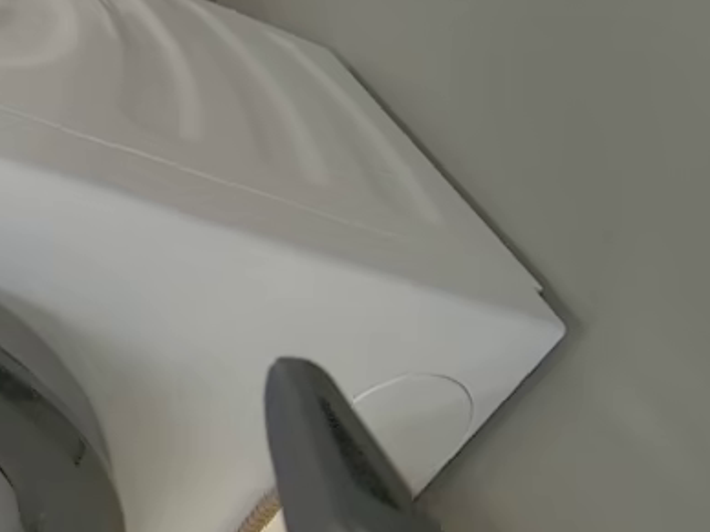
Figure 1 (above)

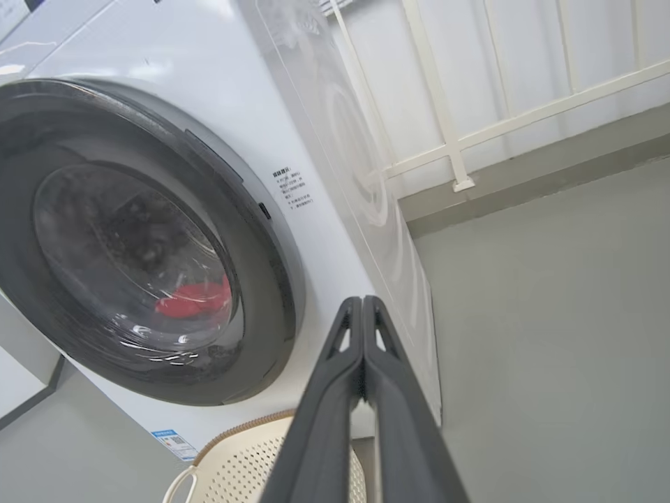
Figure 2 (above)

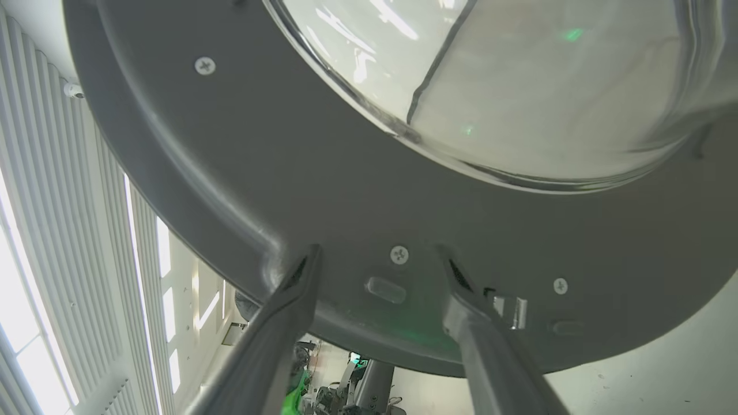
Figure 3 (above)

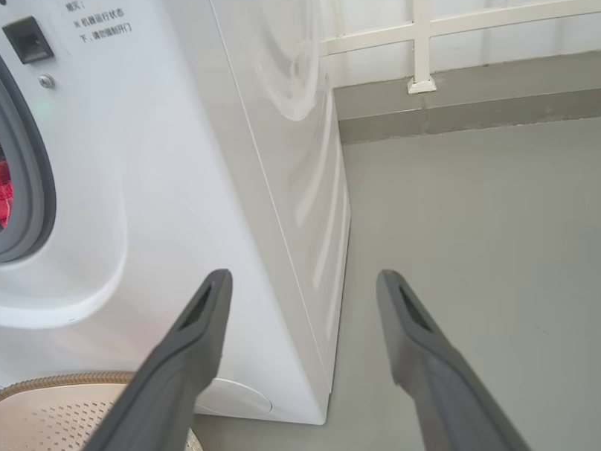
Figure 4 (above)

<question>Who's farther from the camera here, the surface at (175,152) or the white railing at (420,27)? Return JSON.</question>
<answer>{"value": "white railing at (420,27)"}</answer>
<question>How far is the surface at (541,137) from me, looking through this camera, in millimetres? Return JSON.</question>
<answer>{"value_mm": 790}</answer>
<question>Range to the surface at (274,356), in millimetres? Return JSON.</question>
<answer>{"value_mm": 329}</answer>
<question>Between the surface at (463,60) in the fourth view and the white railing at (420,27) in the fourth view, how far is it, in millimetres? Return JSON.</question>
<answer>{"value_mm": 204}</answer>
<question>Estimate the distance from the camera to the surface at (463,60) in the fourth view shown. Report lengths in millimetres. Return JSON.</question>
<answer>{"value_mm": 988}</answer>
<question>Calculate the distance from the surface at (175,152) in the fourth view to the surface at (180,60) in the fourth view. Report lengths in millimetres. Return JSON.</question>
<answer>{"value_mm": 52}</answer>
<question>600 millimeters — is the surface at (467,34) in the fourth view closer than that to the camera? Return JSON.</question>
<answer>{"value": false}</answer>
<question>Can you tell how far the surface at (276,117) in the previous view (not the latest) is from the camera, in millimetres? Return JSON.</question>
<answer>{"value_mm": 106}</answer>
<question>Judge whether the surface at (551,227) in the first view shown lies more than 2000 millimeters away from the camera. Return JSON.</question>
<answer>{"value": false}</answer>
